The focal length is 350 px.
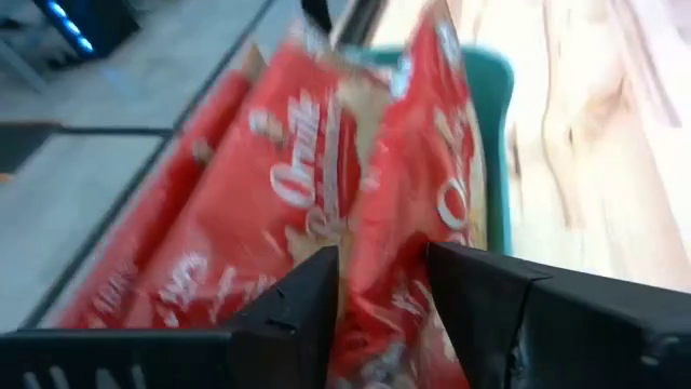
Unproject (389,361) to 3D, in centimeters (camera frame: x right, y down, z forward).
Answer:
(1.0, 3.9, 8.3)

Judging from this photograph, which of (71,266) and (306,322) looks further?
(71,266)

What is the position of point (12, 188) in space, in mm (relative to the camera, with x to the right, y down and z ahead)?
(-1572, -44, 1619)

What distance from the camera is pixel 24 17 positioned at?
215.0cm

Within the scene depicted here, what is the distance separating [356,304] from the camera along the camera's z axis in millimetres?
80

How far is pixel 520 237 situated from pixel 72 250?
5.296ft

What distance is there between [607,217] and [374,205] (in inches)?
7.05

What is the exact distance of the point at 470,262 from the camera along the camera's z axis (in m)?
0.078

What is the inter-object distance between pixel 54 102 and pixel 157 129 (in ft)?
2.939

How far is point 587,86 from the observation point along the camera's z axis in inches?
10.44

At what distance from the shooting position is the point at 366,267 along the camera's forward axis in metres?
0.082

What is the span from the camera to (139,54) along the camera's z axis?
2184 millimetres

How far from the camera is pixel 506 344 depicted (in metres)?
0.061

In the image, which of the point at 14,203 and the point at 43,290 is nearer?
the point at 43,290

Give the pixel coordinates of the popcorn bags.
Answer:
(323, 185)

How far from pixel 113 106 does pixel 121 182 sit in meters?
0.626

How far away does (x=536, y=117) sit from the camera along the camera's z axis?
0.255 m

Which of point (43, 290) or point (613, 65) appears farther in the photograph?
point (43, 290)
